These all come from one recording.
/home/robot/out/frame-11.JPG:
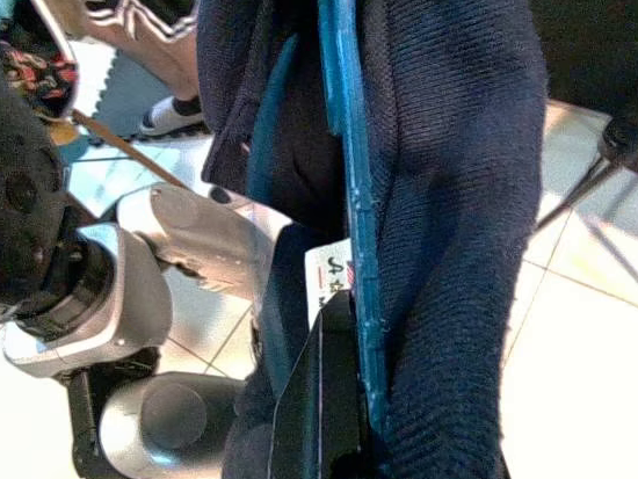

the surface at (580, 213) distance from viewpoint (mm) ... 979
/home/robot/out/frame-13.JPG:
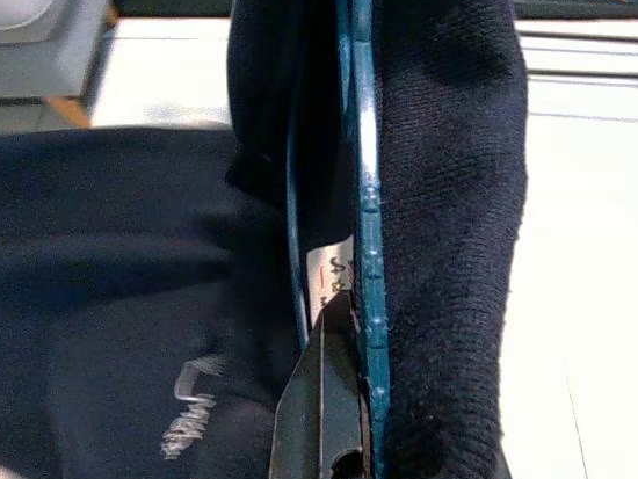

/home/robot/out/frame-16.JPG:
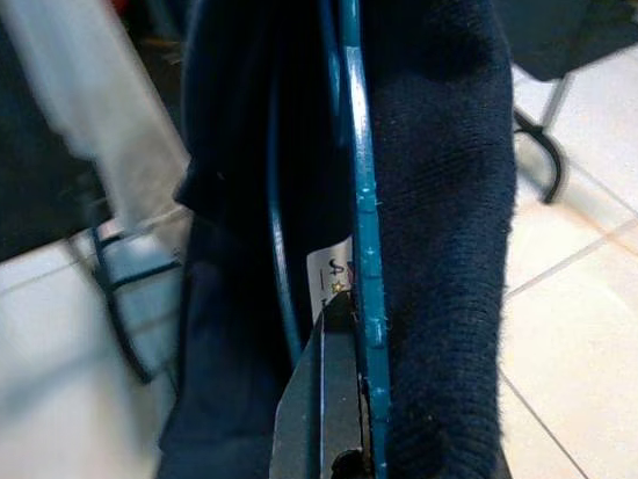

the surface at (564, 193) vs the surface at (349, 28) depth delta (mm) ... 1141
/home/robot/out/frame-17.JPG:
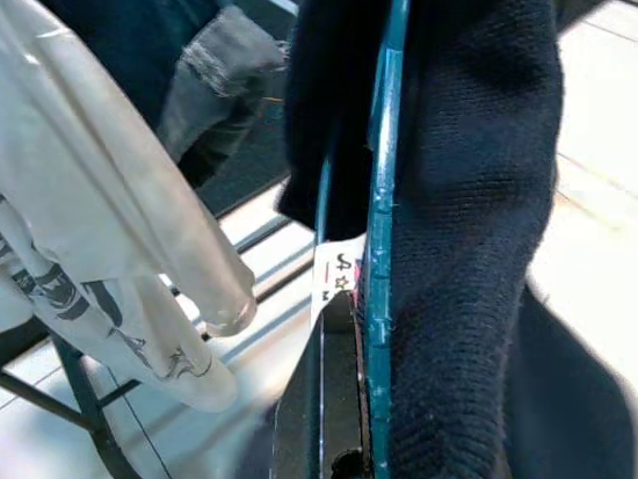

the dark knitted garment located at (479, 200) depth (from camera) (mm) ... 89
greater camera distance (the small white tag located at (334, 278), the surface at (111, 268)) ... surface at (111, 268)
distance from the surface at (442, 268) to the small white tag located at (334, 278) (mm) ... 49
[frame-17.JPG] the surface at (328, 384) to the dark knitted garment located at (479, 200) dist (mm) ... 45
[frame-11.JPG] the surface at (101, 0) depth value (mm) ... 805
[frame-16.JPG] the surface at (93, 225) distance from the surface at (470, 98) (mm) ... 1148
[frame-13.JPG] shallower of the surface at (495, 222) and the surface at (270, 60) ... surface at (495, 222)
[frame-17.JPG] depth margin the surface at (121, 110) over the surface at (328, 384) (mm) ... 192
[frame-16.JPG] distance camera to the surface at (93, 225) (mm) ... 1098
